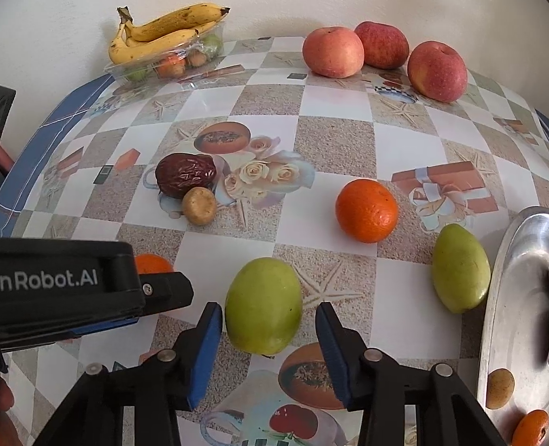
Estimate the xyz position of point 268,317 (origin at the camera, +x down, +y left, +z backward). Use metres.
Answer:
(0.042, 0.002, -0.105)

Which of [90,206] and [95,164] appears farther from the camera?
[95,164]

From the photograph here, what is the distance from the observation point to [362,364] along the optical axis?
0.070 metres

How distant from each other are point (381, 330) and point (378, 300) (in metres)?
0.018

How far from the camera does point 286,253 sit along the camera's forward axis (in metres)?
0.153

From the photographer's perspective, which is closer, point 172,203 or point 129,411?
point 129,411

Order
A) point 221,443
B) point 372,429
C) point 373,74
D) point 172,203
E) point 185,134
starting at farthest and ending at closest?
point 373,74, point 185,134, point 172,203, point 221,443, point 372,429

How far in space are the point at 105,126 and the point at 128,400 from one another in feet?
1.097

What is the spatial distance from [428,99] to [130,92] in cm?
42.1

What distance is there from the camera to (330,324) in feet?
0.307

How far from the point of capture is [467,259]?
0.104 metres

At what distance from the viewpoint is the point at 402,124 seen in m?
0.193

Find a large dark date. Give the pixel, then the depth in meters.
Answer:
(186, 174), 0.162 meters

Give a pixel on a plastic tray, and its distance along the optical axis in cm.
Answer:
[145, 69], 28.1 cm

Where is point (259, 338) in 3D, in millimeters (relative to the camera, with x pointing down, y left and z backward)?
(52, 6, -104)

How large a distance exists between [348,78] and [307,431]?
328mm

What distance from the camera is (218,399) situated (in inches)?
4.41

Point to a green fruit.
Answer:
[264,305]

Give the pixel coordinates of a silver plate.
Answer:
(519, 291)

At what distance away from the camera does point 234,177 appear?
186 millimetres

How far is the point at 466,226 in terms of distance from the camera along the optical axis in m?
0.146

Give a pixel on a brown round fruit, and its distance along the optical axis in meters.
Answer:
[199, 206], 0.156 meters
